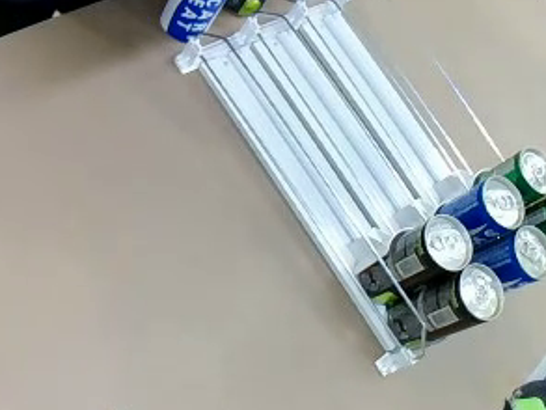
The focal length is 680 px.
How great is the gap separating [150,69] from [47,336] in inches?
11.05

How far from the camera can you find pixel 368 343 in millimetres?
646

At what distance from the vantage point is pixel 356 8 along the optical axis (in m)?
0.817

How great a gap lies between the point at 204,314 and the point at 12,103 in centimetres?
25.8

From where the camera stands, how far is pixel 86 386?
517 millimetres

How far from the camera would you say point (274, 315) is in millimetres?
614

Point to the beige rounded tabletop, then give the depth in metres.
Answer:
[8,246], 0.531 metres

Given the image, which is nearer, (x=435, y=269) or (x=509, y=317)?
(x=435, y=269)

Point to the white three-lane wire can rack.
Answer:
[313,105]

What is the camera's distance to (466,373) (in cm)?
68.6

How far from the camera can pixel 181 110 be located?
0.651m

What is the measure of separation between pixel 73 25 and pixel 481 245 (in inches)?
17.67

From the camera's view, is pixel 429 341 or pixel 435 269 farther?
pixel 429 341

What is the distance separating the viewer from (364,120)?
2.437 ft

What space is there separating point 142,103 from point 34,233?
0.169 metres

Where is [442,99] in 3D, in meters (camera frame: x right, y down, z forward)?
(0.212, -0.133, 0.822)

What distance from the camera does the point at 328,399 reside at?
606 millimetres

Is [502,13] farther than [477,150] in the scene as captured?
Yes

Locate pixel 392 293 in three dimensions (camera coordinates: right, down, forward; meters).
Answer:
(0.113, 0.083, 0.628)
